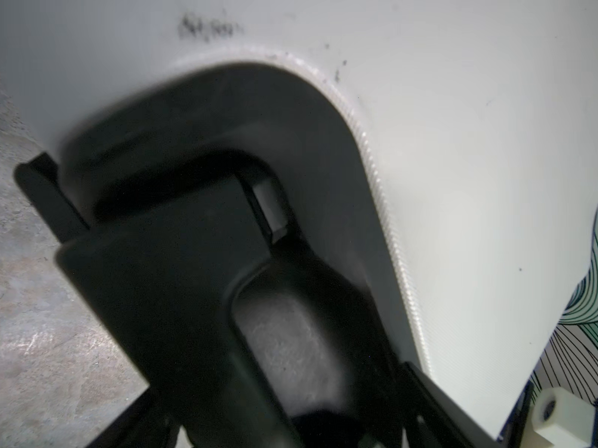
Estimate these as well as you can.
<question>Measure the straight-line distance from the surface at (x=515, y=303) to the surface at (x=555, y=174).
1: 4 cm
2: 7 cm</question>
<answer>2</answer>
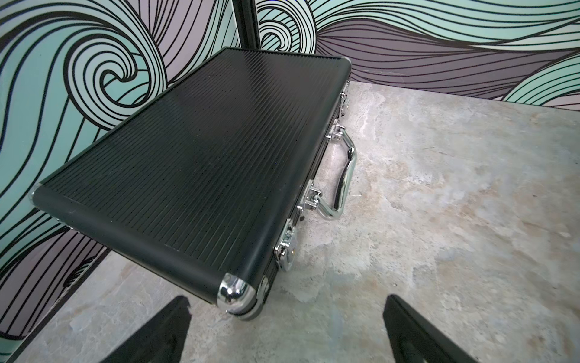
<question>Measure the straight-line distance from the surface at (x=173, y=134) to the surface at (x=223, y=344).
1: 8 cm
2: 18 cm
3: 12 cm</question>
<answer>2</answer>
